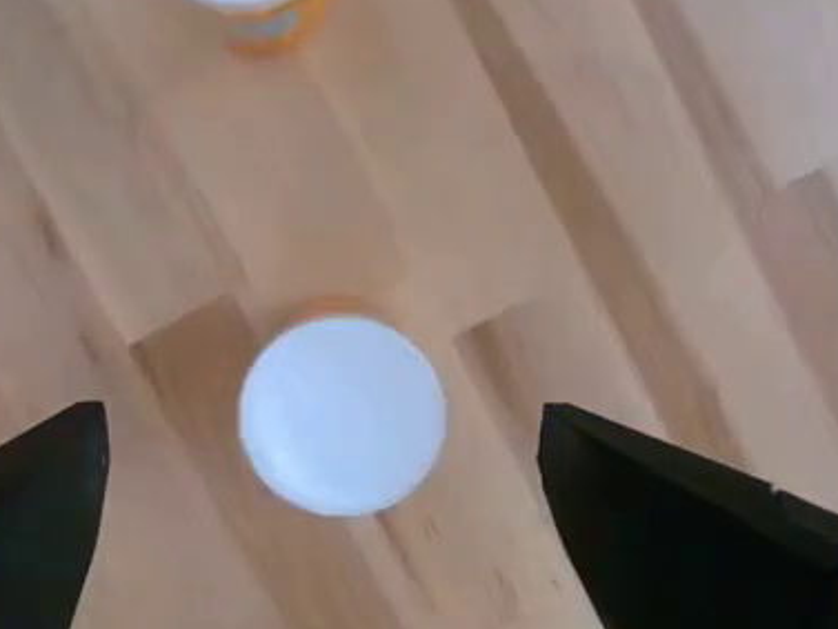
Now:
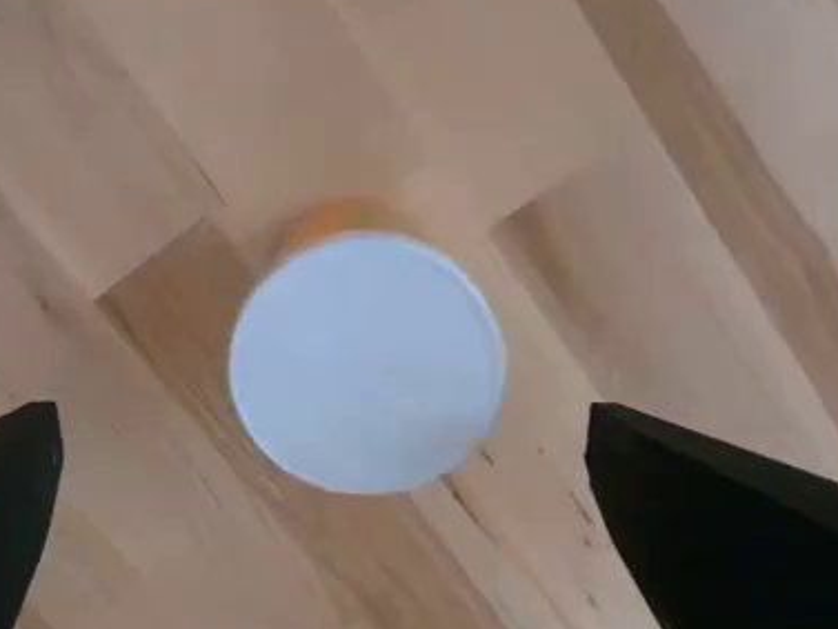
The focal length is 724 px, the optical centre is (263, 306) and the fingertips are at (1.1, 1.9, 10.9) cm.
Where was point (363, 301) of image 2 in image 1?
[346, 363]
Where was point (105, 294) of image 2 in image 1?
[138, 342]
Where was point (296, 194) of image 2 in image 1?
[304, 285]
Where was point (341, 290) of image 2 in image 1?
[331, 352]
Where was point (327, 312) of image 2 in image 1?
[319, 367]
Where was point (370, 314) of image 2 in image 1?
[350, 373]
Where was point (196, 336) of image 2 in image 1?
[205, 387]
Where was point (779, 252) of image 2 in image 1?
[680, 389]
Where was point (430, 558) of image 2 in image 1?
[370, 609]
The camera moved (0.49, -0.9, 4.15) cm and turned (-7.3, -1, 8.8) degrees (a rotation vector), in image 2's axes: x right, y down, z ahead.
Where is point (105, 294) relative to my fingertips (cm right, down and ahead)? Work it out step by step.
Match in image 1: (138, 342)
Lens distortion: small
Without the rotation = (138, 342) rotated by (7.3, 1, -8.8) degrees = (151, 268)
Shift in x = 151 - 105 = 46 px
Pixels from centre = 151 - 263 = -112 px
Depth = (focal length * move right - pixels from centre * move ahead) / shift = (724 * 0.49 - (-112) * 4.15) / 46 = (354.76 - (-464.8)) / 46 = 819.56 / 46 = 17.8 cm
Right of the camera = (x - centre x) * depth / focal length = (105 - 263) * 17.8 / 724 = -3.9 cm
Down from the camera = (y - centre y) * depth / focal length = (294 - 306) * 17.8 / 724 = -0.3 cm
Offset = (right, down, depth) - fingertips = (-3.9, -0.3, 17.8) - (1.1, 1.9, 10.9) = (-5.0, -2.2, 6.9) cm
Is that point where the fingertips would close? no
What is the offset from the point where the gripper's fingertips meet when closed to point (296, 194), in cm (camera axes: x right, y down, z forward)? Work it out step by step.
Match in image 1: (304, 285)
Lens distortion: small, but there's too little parallax to triangulate reliably
Depth by eye: about 17.5 cm
Right of the camera = (x - centre x) * depth / focal length = (296 - 263) * 17.5 / 724 = 0.8 cm
Down from the camera = (y - centre y) * depth / focal length = (194 - 306) * 17.5 / 724 = -2.7 cm
Offset = (right, down, depth) - fingertips = (0.8, -2.7, 17.5) - (1.1, 1.9, 10.9) = (-0.3, -4.6, 6.6) cm
Is that point where the fingertips would close? no
